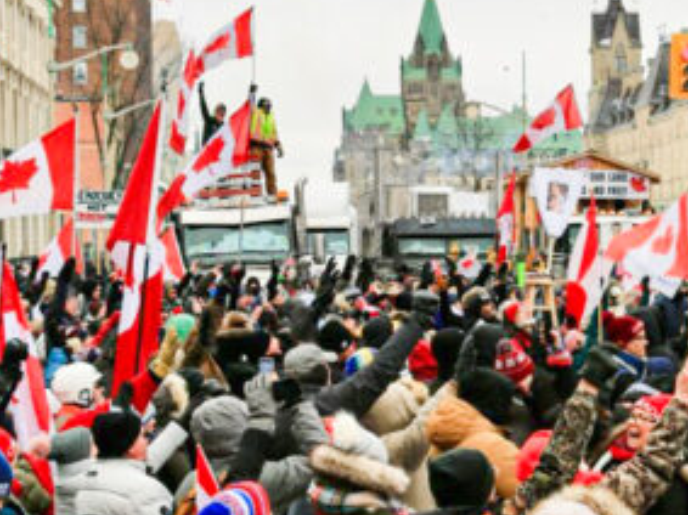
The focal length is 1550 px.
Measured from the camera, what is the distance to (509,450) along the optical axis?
701 cm

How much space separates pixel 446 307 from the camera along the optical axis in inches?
602

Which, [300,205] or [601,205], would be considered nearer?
[300,205]

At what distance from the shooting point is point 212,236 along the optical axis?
33357 millimetres

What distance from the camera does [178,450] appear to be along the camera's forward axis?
7627 millimetres

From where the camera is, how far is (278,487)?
6360 mm

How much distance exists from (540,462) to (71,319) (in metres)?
12.8

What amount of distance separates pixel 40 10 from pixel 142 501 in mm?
72664

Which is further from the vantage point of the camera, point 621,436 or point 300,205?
point 300,205

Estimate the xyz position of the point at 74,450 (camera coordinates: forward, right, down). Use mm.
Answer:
(6675, -1121, 809)

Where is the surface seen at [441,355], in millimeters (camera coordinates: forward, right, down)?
(9373, 587, 594)

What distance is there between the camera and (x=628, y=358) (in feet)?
32.2

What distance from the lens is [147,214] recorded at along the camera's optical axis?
9912 millimetres

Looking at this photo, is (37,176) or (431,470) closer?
(431,470)

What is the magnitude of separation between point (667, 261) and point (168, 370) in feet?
15.8

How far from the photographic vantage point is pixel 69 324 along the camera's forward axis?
1690 centimetres

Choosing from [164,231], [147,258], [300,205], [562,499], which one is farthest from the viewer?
[300,205]

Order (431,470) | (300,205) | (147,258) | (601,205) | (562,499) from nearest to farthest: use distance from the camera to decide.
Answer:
(562,499) → (431,470) → (147,258) → (300,205) → (601,205)

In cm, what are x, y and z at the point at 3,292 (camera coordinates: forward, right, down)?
(1009, -213, 22)

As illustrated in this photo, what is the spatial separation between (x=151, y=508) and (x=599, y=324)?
5716 millimetres

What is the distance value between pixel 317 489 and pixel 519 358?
356cm

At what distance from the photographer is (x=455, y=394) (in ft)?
25.6

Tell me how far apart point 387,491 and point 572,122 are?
25.3m
